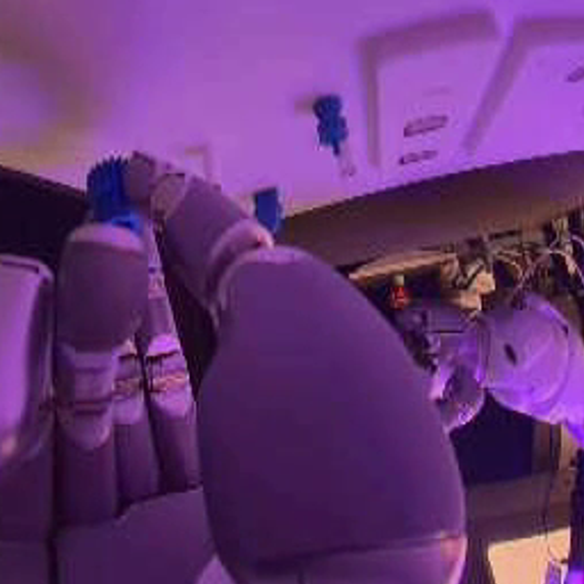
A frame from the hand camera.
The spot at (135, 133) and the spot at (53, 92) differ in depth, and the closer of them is the spot at (53, 92).
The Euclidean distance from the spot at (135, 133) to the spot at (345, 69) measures ninety-five millimetres.
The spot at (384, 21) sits ninety-four millimetres from the camera.
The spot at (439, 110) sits one hundred forty millimetres from the camera.
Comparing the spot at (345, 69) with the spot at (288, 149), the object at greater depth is the spot at (288, 149).
